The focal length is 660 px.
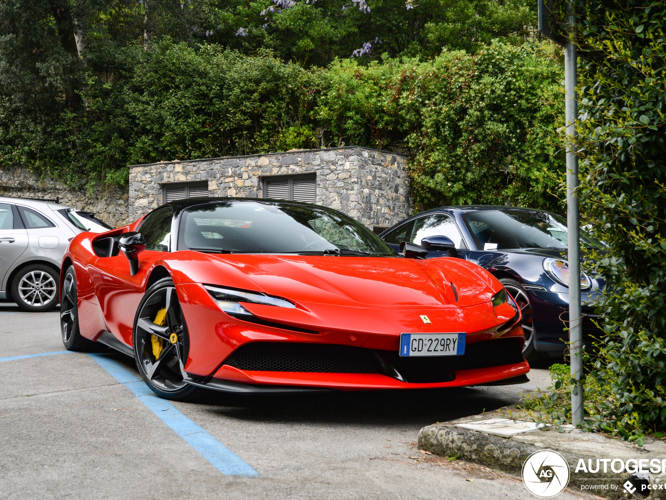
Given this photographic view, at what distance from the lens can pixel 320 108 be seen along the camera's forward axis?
717 inches

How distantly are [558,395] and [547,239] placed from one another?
132 inches

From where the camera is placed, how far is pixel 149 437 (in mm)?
3259

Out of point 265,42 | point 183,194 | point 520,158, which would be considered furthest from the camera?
point 265,42

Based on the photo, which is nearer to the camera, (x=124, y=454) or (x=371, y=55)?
(x=124, y=454)

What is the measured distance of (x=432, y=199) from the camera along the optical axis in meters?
16.9

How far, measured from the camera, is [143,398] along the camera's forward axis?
13.5 ft

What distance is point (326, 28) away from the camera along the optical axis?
26.1 metres

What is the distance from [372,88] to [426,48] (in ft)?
31.9

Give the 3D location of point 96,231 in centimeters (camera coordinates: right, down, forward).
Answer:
(-335, -26, 938)

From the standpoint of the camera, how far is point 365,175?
15880 millimetres

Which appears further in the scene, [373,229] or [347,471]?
[373,229]

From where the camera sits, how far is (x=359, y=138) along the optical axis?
18137 millimetres

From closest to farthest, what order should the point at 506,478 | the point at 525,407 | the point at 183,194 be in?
1. the point at 506,478
2. the point at 525,407
3. the point at 183,194

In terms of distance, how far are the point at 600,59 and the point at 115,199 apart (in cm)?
2108

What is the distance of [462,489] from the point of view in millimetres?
2626

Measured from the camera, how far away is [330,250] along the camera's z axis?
14.7ft

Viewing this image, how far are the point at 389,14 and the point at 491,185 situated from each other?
13521mm

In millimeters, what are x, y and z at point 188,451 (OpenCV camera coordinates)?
(-659, 920, 3022)

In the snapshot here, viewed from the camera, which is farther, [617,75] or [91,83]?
[91,83]

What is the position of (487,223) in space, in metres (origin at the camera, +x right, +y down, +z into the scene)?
(1.55, -0.26, 6.71)

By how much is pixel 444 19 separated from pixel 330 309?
25.2 m

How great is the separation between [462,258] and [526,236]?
2.31 ft
